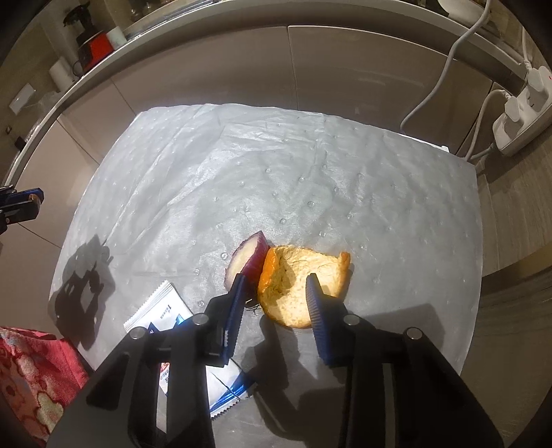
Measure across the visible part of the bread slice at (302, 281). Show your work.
True size ~ 5.5 cm
Edge pixels: (297, 328), (307, 248)
Size in the image = sqrt((307 - 297)**2 + (328 - 248)**2) = 81 px
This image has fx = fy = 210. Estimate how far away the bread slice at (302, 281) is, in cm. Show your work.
Depth = focal length * true size / size in the image = 210 * 5.5 / 81 = 14.3 cm
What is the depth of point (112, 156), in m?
0.280
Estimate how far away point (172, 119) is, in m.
0.278
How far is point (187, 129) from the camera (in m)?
0.254
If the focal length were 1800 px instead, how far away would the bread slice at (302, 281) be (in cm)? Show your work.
Depth = focal length * true size / size in the image = 1800 * 5.5 / 81 = 122.2 cm
